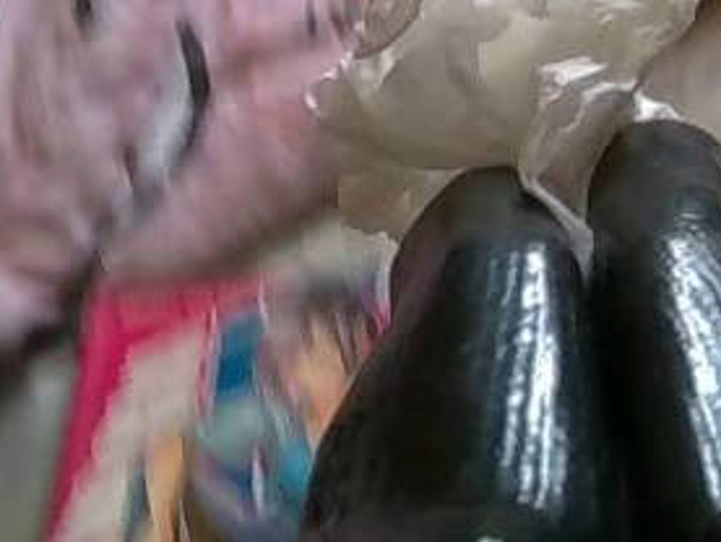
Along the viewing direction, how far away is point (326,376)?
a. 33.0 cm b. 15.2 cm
a
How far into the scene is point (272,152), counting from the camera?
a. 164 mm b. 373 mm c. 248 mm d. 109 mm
b
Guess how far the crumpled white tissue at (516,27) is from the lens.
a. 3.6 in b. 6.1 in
a
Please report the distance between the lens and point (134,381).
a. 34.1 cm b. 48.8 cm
a
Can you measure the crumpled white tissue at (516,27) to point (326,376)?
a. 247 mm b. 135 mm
a
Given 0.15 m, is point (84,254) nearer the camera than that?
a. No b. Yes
a
